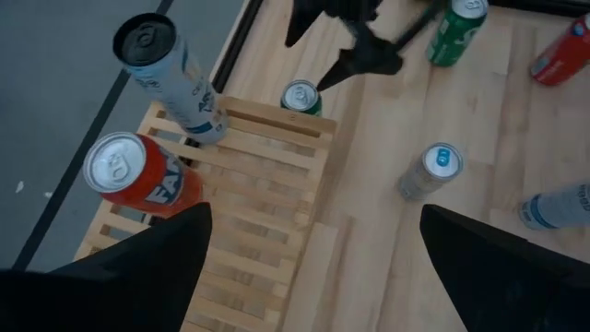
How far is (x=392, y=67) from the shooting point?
0.307m

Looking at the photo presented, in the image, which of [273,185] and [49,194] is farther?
[49,194]

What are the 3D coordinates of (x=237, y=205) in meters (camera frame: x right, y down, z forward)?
(-0.071, 0.043, 0.357)

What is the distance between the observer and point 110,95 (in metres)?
1.646

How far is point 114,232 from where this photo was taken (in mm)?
364

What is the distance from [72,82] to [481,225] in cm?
215.6

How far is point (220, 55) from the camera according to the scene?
63.0 centimetres

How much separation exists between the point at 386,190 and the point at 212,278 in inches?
12.72

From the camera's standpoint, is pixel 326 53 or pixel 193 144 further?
pixel 326 53

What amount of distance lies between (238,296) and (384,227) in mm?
277

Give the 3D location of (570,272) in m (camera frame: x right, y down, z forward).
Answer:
(0.057, 0.021, 0.061)

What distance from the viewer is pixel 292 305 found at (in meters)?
0.469

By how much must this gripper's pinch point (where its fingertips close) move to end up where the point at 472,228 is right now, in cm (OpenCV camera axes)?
(4.0, -0.2, -2.5)

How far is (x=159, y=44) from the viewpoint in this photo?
0.805ft

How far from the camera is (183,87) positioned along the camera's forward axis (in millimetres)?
274

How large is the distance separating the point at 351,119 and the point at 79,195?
58.79 inches

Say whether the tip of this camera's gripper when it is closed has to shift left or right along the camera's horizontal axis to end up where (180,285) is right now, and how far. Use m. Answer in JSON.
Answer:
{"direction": "left", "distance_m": 0.042}

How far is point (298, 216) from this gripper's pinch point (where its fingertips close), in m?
0.240

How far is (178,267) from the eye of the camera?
79mm

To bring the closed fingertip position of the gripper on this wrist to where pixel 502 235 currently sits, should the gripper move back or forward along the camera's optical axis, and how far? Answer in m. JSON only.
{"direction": "back", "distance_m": 0.029}

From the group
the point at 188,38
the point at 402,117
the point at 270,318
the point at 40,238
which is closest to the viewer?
the point at 270,318

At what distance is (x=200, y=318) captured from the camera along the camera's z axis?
1.052 feet

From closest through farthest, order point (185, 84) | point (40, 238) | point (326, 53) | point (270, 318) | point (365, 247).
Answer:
point (185, 84) < point (270, 318) < point (365, 247) < point (326, 53) < point (40, 238)

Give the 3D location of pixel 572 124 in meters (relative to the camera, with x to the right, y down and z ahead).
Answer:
(0.493, -0.079, 0.530)

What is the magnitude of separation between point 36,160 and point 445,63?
192.1 cm

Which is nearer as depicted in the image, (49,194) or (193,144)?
(193,144)

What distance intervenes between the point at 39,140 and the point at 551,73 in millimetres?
2116
